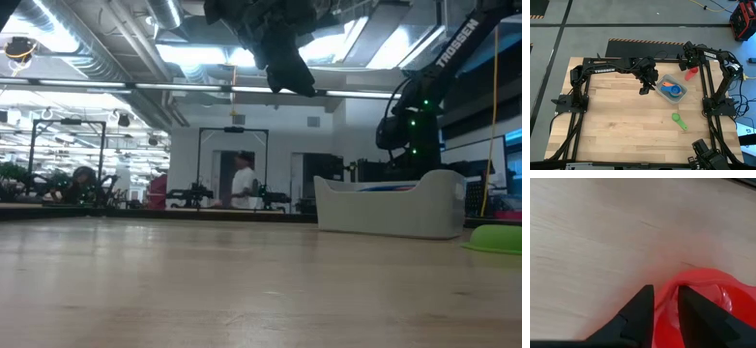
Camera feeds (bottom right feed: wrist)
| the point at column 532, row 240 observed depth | 11.6 centimeters. |
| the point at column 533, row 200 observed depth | 11.0 centimeters. |
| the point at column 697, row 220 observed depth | 12.4 centimeters. |
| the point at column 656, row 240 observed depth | 12.5 centimeters. |
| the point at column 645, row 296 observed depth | 9.0 centimeters. |
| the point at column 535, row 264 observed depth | 12.0 centimeters. |
